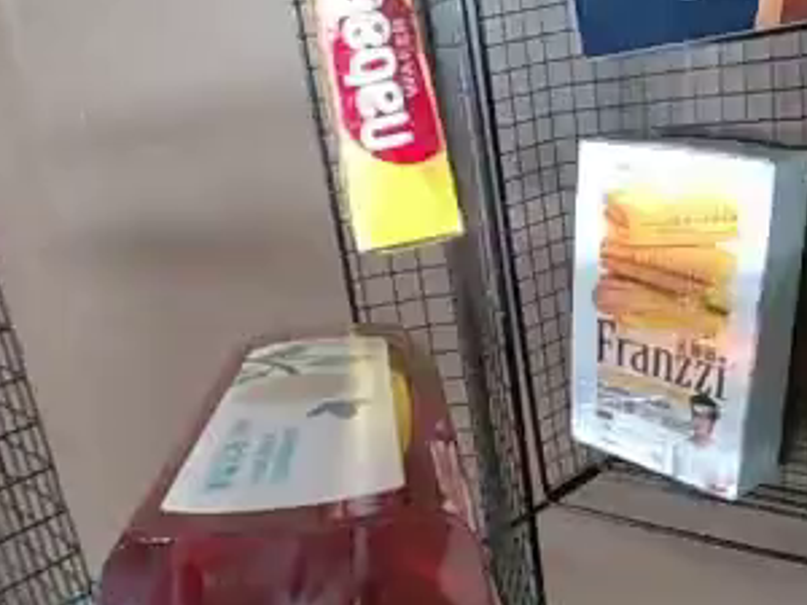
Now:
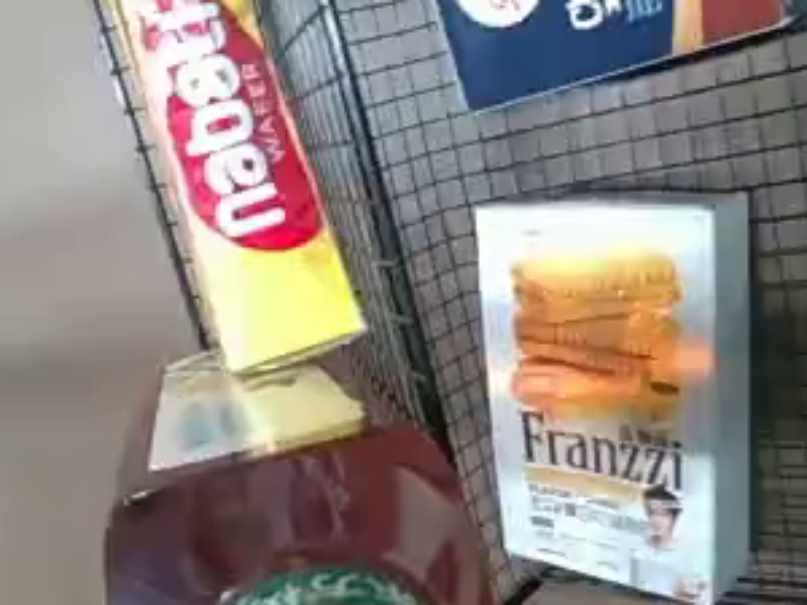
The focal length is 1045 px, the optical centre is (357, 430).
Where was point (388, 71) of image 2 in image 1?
[523, 12]
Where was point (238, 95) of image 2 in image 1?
[387, 43]
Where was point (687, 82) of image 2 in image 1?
[771, 49]
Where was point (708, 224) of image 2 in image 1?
[770, 178]
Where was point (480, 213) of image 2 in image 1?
[584, 146]
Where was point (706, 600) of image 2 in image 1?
[730, 495]
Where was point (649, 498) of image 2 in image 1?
[695, 403]
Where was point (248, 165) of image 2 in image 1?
[389, 97]
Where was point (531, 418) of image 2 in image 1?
[605, 324]
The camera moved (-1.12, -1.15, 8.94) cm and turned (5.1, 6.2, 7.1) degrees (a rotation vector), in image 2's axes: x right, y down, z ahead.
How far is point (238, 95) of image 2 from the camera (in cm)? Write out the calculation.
In image 1: (387, 43)
Lens distortion: small
With the camera's turn undone = (387, 43) rotated by (-5.1, -6.2, -7.1) degrees = (233, 150)
Shift in y = 150 - 95 = 55 px
Pixels from centre = 150 - 430 = -280 px
Depth = (focal length × move down - pixels from centre × move ahead) / shift = (1045 × (-1.15) - (-280) × 8.94) / 55 = (-1201.75 - (-2503.2)) / 55 = 1301.45 / 55 = 23.7 cm
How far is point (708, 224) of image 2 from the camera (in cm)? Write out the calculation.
In image 1: (770, 178)
Lens distortion: small
With the camera's turn undone = (770, 178) rotated by (-5.1, -6.2, -7.1) degrees = (612, 242)
Shift in x = 612 - 708 = -96 px
Pixels from centre = 612 - 357 = 255 px
Depth = (focal length × move right - pixels from centre × move ahead) / shift = (1045 × (-1.12) - 255 × 8.94) / (-96) = (-1170.4 - 2279.7) / (-96) = -3450.1 / (-96) = 35.9 cm
